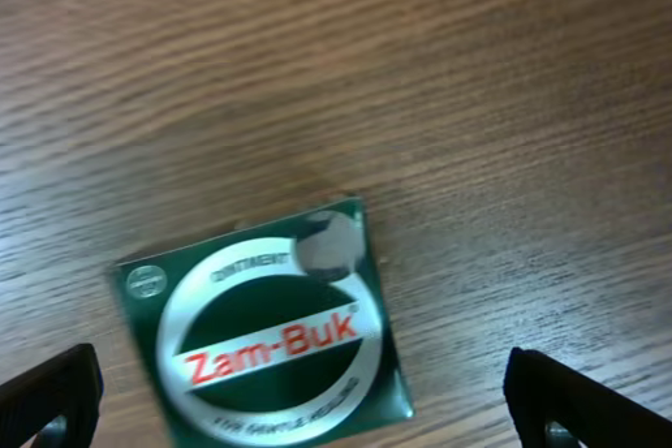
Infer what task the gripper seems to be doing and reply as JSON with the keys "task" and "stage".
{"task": "pick up the item on the table", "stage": "approaching, not yet grasped"}
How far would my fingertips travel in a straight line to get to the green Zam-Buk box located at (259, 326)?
2.0 cm
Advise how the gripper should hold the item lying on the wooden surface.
Grip opposite sides gently, without crushing it.
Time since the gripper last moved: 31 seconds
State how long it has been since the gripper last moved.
31 seconds
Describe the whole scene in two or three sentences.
A dark green, square Zam-Buk ointment box with a white ring and red lettering lies on a brown wood-grain surface. Two black gripper fingers show at the lower left and lower right edges, open on either side of the box. The rest of the surface is empty.
